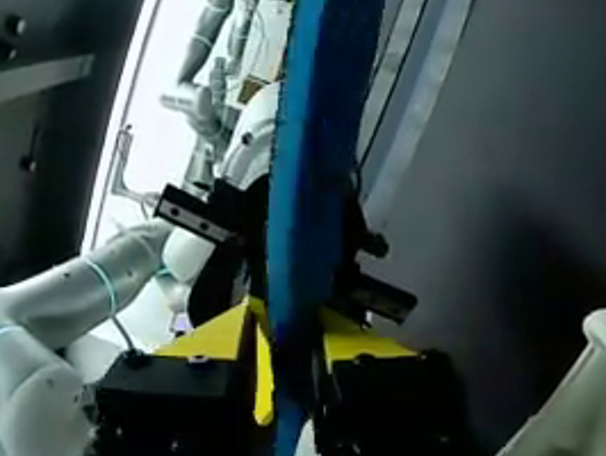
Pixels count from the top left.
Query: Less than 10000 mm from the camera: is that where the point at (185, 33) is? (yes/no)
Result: Yes
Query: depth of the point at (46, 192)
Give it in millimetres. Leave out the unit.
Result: 5041
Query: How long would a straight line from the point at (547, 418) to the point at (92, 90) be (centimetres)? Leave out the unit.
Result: 522.0
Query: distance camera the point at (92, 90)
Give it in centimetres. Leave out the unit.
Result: 460.9
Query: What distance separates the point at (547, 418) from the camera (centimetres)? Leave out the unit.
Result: 23.0
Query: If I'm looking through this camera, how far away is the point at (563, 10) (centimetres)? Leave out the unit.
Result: 44.0
